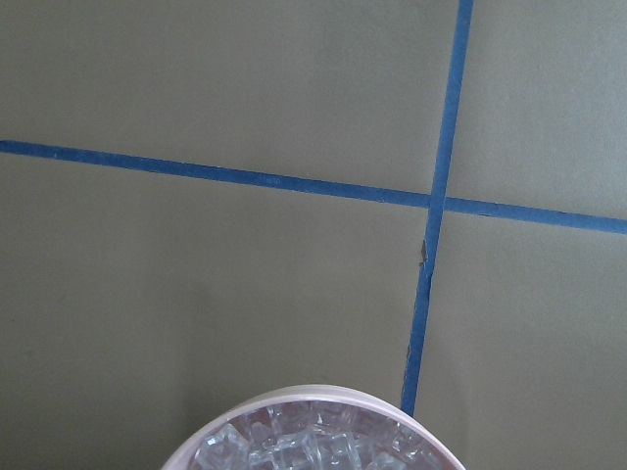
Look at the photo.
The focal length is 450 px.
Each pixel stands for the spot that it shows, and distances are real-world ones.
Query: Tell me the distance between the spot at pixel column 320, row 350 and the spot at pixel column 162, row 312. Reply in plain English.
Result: The segment joining the spot at pixel column 320, row 350 and the spot at pixel column 162, row 312 has a length of 12.3 cm.
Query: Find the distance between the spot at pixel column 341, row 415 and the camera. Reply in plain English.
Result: The camera sees the spot at pixel column 341, row 415 at a depth of 28.1 cm.
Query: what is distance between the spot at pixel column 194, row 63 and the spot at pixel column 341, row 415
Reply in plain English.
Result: The estimated distance from the spot at pixel column 341, row 415 to the spot at pixel column 194, row 63 is 27.0 cm.
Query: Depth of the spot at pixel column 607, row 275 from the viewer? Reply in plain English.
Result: The spot at pixel column 607, row 275 appears at a camera distance of 32.6 cm.
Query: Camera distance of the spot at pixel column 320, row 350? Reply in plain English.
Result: The depth of the spot at pixel column 320, row 350 is 33.7 cm.
